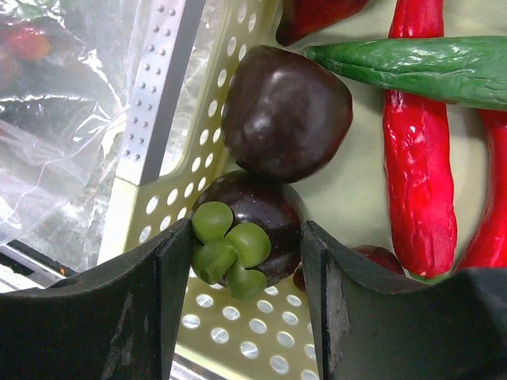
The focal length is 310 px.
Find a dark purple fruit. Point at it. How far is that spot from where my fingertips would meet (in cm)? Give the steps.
Where the fingertips would meet: at (252, 223), depth ~ 14.9 cm
Dark purple fruit: at (287, 115), depth ~ 12.0 cm
Ahead = object depth - fingertip depth = 12.0 - 14.9 = -2.9 cm
Right of the fingertips ~ 1.4 cm
Down from the fingertips ~ -4.5 cm
Total distance = sqrt(ahead**2 + right**2 + down**2) = sqrt((-2.9)**2 + 1.4**2 + (-4.5)**2) = 5.5 cm
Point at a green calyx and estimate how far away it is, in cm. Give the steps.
Position in the image: (227, 252)
Edges: (193, 228), (265, 276)
Apparent size = sqrt((265 - 193)**2 + (276 - 228)**2) = 87 px
Actual size ~ 3.8 cm
Depth = focal length * actual size / apparent size = 310 * 3.8 / 87 = 13.5 cm
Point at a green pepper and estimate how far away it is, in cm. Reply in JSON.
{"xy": [455, 70], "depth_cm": 12.1}
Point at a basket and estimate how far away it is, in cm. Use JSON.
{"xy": [259, 340], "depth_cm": 14.8}
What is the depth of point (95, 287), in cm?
6.5
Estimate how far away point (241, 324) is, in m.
0.153
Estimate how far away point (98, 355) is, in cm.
6.3
